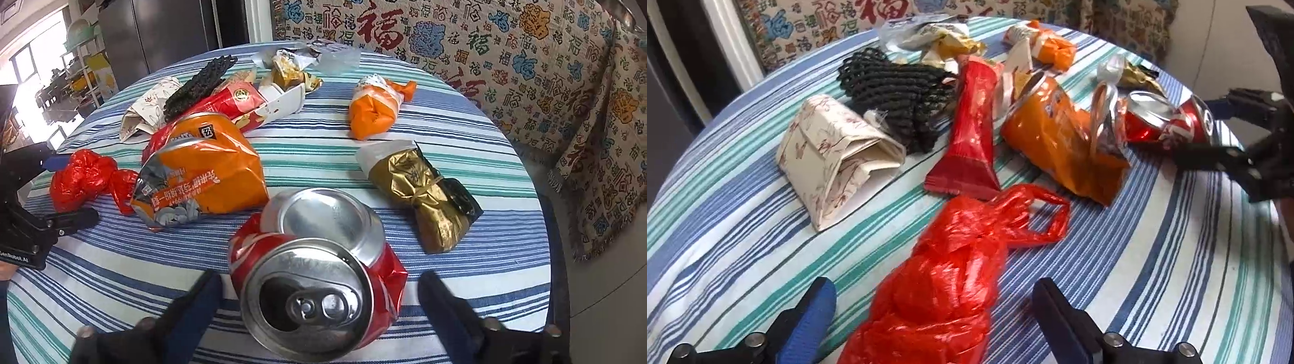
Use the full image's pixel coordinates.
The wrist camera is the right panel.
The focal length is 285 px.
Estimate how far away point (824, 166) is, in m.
0.142
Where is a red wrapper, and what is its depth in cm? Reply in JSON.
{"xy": [972, 129], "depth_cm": 15.4}
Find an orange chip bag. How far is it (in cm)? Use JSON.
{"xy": [1064, 143], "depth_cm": 14.5}
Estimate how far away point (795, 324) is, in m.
0.080
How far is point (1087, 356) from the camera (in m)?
0.062
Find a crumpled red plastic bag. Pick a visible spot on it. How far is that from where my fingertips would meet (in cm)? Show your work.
Where the fingertips would meet: pixel (932, 275), depth ≈ 13.1 cm
Crumpled red plastic bag: pixel (935, 309), depth ≈ 8.4 cm
Ahead = object depth − fingertip depth = 8.4 − 13.1 = -4.7 cm
Right of the fingertips ≈ 0.1 cm
Down from the fingertips ≈ -0.1 cm
Total distance = √(ahead² + right² + down²) = √((-4.7)² + 0.1² + (-0.1)²) = 4.7 cm
